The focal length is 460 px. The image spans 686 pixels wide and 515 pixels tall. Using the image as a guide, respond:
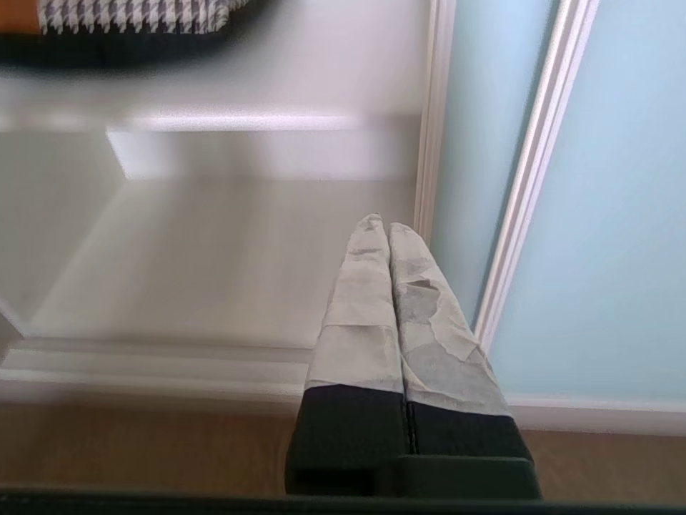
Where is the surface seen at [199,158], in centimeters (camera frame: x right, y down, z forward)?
(-35.1, -24.2, 112.2)

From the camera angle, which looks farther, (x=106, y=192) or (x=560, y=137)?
(x=106, y=192)

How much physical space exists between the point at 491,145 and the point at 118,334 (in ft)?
2.469

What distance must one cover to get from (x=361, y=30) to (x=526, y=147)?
33.0 cm

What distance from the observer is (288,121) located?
509mm

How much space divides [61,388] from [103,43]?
2.047 feet

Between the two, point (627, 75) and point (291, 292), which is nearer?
point (627, 75)

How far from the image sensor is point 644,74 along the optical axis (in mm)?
365

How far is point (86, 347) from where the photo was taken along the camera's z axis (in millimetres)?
858

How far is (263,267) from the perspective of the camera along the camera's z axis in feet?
3.141

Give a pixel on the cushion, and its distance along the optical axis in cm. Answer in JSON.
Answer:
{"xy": [97, 22], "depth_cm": 50.9}

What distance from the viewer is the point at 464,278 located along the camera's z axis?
607 mm

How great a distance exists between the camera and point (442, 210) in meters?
0.528

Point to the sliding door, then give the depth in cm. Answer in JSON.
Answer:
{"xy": [668, 215], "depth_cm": 46.4}

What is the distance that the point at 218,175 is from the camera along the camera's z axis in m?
1.155

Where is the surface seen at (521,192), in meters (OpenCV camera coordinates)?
(0.178, -0.065, 0.463)

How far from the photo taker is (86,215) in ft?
3.402

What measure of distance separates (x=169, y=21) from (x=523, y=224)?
1.434 ft

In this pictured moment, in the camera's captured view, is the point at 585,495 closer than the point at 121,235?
Yes
